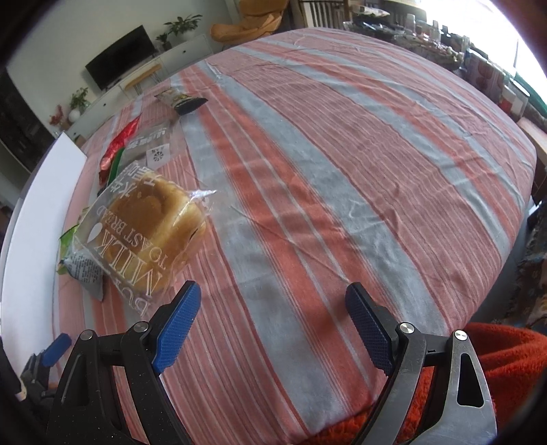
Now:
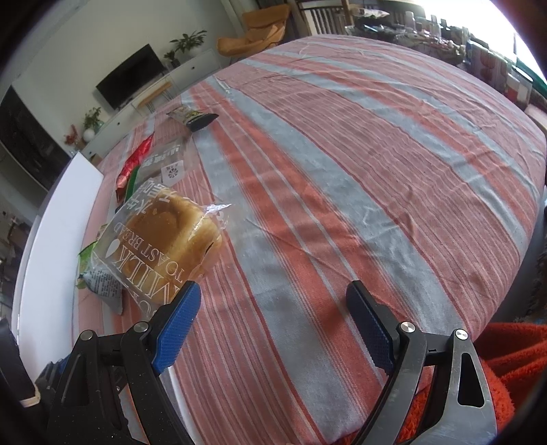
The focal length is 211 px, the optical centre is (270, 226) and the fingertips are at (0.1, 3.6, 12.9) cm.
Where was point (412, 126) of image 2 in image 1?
[403, 125]
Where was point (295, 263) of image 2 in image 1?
[279, 253]
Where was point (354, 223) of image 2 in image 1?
[339, 215]
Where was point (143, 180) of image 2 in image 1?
[128, 162]
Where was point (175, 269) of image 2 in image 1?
[158, 255]
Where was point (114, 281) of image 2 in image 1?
[95, 267]
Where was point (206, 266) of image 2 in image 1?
[189, 253]
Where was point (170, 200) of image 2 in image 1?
[155, 184]
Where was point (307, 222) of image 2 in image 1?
[293, 212]
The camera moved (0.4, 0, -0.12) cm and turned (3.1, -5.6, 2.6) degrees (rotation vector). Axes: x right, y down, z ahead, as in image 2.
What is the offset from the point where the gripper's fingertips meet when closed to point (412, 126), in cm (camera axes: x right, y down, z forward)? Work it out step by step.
Match in image 1: (403, 125)
Lens distortion: too large to triangulate
Estimated depth ≈ 16.0 cm
Right of the camera ≈ 14.3 cm
Down from the camera ≈ -10.0 cm
From the fingertips = (right, down, depth) − fingertips = (14.3, -10.0, 16.0) − (0.1, 3.6, 12.9) = (14.2, -13.6, 3.1) cm
Between the fingers? no
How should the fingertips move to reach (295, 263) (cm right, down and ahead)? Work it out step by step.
Match in image 1: (279, 253)
Lens distortion: small
Corrected for the turn = (279, 253) rotated by (-3.1, 5.6, -2.6) degrees = (301, 264)
Disparity in x = 301 − 295 = 6 px, too small to triangulate
Estimated depth ≈ 13.6 cm
Right of the camera = (x − centre x) × depth ÷ focal length = (295 − 270) × 13.6 ÷ 211 = 1.6 cm
Down from the camera = (y − centre y) × depth ÷ focal length = (263 − 226) × 13.6 ÷ 211 = 2.4 cm
From the fingertips = (right, down, depth) − fingertips = (1.6, 2.4, 13.6) − (0.1, 3.6, 12.9) = (1.5, -1.2, 0.7) cm
Between the fingers? maybe
